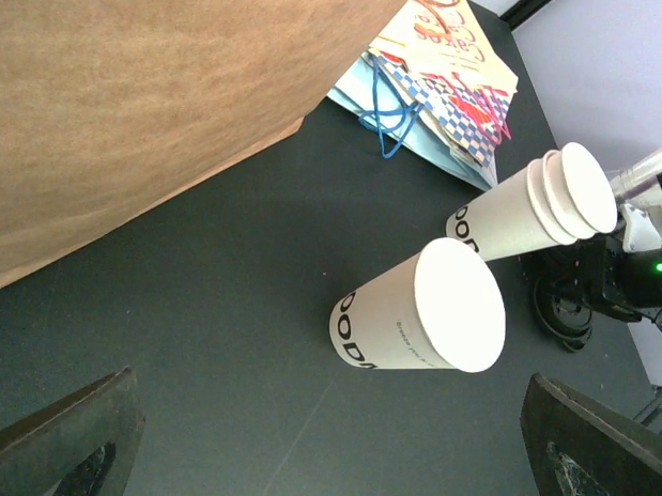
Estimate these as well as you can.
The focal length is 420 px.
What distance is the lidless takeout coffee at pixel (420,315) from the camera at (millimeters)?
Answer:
246
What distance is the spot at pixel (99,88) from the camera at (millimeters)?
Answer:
130
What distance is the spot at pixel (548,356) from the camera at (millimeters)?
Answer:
508
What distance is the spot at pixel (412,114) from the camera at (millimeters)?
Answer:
467
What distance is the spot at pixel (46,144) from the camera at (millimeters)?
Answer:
141
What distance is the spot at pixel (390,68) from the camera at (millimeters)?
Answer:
451
